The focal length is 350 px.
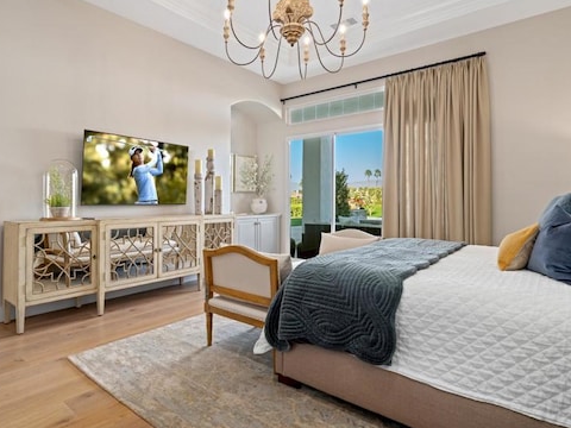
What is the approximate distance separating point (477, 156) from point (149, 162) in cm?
368

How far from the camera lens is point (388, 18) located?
3959 mm

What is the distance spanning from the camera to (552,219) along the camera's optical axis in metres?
1.91

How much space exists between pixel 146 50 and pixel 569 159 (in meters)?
4.60

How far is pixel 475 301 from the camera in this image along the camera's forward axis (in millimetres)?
1522

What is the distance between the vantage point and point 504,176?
3.89m

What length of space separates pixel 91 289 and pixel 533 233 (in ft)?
11.1

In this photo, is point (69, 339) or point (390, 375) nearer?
point (390, 375)

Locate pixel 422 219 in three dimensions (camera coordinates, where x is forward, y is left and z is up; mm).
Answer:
(4254, -1635, -59)

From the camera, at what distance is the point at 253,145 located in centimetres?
605

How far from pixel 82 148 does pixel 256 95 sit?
2755 millimetres

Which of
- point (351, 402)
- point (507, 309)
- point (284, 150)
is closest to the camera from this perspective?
point (507, 309)

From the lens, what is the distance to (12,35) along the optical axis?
2.85 meters

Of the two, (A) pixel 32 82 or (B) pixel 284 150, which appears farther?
(B) pixel 284 150

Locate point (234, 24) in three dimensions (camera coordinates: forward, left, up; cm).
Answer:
(402, 61, 225)

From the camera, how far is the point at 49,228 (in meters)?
2.74

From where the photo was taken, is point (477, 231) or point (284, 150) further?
point (284, 150)

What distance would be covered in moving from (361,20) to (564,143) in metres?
2.46

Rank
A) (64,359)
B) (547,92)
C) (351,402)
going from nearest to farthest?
(351,402) < (64,359) < (547,92)

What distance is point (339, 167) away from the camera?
17.4 ft

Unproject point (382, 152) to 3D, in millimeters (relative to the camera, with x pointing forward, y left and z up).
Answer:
(4725, -1293, 831)

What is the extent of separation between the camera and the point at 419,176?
4.29 meters

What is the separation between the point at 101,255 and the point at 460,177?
12.6 ft
